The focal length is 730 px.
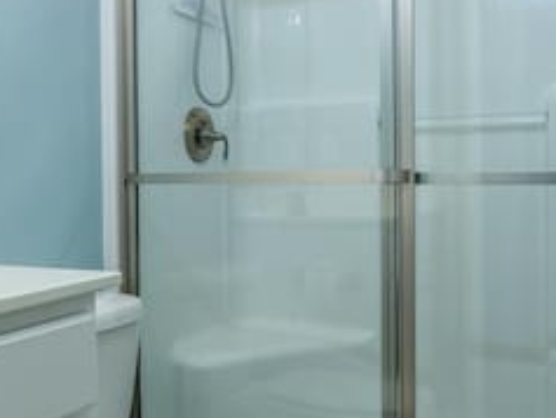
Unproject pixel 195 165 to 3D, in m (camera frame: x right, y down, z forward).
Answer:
(-0.23, -0.12, 2.00)

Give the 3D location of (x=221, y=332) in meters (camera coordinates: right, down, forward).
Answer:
(-0.17, 0.34, 2.05)

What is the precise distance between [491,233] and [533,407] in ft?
1.46

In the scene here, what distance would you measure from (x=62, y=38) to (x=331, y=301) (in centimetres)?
96

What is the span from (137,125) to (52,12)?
1.27ft

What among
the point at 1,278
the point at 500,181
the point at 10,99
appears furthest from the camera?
the point at 500,181

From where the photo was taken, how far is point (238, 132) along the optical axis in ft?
6.67

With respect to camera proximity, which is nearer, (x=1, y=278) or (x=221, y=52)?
(x=1, y=278)

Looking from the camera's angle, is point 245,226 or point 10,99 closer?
point 10,99

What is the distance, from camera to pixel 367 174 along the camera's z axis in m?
1.75

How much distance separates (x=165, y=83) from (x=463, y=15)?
789 millimetres

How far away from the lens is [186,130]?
203 cm

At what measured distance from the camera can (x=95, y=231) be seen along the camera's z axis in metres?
1.89

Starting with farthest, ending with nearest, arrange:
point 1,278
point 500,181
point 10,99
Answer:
point 500,181 → point 10,99 → point 1,278

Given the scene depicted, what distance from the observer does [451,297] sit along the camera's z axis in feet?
6.64

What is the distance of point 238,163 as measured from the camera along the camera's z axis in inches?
78.4

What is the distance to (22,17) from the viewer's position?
1.58 metres

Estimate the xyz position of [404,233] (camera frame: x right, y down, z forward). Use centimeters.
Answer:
(27, 5, 171)

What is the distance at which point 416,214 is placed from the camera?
68.7 inches

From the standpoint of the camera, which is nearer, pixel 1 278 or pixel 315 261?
pixel 1 278

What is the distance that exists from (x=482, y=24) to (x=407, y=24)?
0.37 metres

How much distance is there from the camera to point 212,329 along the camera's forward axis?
2046 mm

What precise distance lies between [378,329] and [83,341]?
3.26 feet
